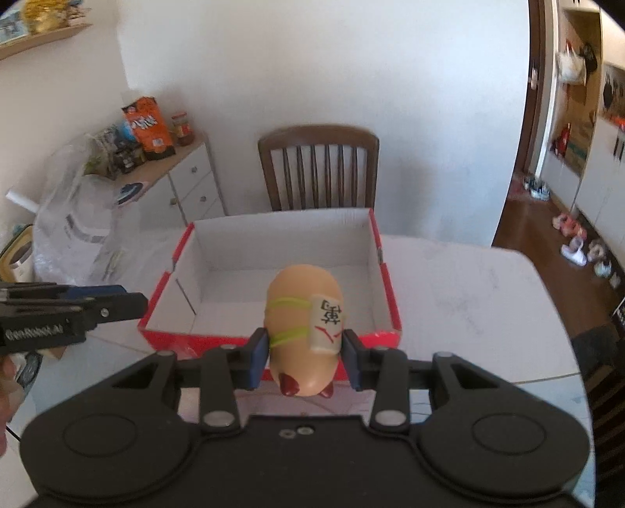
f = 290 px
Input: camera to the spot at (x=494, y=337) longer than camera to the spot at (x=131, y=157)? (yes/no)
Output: no
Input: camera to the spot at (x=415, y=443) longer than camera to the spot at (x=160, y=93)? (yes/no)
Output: no
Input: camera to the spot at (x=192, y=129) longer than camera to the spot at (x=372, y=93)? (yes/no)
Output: yes
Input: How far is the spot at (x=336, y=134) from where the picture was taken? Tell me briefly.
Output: 99.4 cm, roughly.
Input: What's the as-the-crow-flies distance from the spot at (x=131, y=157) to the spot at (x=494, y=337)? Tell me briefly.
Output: Looks like 123.1 cm.
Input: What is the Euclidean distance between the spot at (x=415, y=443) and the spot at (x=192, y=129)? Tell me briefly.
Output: Roughly 131.0 cm.
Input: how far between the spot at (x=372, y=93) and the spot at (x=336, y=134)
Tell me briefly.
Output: Estimated: 20.8 cm.
